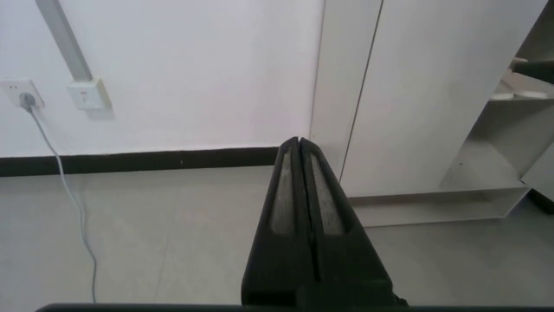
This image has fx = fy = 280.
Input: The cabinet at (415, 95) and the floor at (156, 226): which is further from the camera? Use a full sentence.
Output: In this photo, of the cabinet at (415, 95) and the floor at (156, 226), the more distant one is the floor.
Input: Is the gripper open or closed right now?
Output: The gripper looks closed, with its two fingers together.
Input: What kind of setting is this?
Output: Indoors, a room with a grey floor
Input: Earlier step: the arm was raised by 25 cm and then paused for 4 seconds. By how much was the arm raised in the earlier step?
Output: 25 cm
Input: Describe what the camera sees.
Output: A dark gripper points forward over a light grey floor towards a white wall with a black baseboard. On the left, a white cable hangs from a wall outlet down to the floor. On the right is a white cabinet with an open shelf area at its side.
